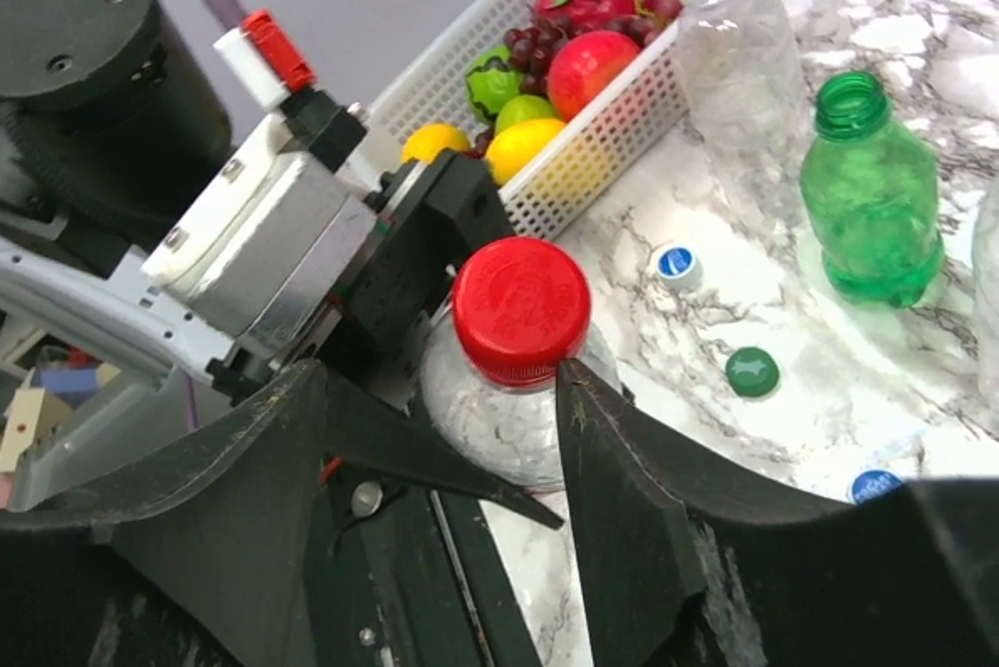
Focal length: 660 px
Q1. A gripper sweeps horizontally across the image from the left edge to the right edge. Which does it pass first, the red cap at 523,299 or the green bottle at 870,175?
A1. The red cap.

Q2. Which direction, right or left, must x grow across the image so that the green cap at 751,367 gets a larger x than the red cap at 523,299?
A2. Right.

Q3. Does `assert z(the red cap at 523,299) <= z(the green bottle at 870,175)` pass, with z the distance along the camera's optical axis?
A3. Yes.

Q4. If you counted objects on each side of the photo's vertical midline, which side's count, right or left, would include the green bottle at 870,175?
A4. Right.

